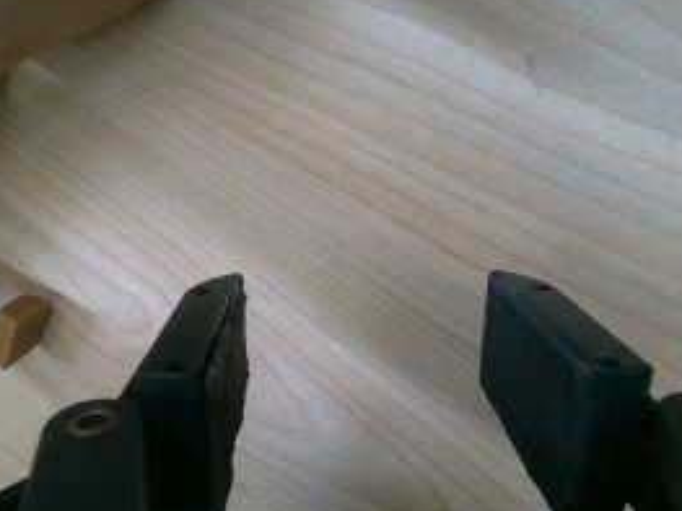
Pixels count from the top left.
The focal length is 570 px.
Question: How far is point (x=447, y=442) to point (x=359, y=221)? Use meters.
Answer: 0.058 m.

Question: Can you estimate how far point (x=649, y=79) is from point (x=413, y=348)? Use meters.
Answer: 0.082 m.

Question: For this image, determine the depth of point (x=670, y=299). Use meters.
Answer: 0.129 m.

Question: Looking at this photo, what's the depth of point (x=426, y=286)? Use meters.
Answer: 0.137 m.

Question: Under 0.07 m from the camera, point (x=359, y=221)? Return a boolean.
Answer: False

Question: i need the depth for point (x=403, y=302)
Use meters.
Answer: 0.138 m.

